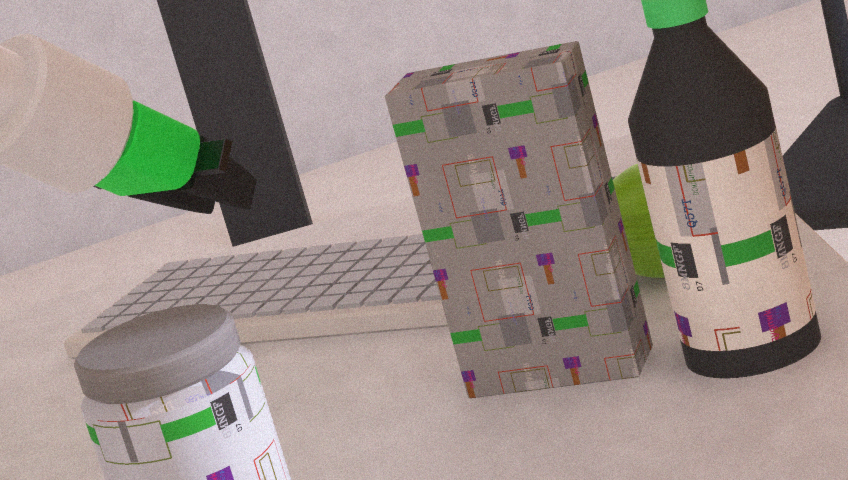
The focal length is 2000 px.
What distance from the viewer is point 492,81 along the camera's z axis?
3.196ft

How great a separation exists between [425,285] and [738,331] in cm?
26.3

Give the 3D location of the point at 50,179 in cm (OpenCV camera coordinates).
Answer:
(-19.7, -3.2, 105.2)

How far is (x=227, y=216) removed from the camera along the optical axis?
2881 mm

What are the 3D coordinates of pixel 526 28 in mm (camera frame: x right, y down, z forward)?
(247, -510, 4808)

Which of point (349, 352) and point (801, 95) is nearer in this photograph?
point (349, 352)

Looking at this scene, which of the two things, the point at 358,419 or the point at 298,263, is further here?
the point at 298,263

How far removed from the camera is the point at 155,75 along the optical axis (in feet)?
14.98

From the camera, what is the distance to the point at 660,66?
950 millimetres

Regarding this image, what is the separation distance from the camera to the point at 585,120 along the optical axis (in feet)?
3.23

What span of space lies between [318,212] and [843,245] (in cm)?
139.0

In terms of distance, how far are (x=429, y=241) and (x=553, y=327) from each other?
0.252ft

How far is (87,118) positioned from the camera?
103.4 centimetres

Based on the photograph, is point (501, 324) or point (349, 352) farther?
point (349, 352)

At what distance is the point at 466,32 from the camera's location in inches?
187.60

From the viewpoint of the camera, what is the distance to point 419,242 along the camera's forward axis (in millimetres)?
1264

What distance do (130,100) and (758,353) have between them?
35.5 centimetres
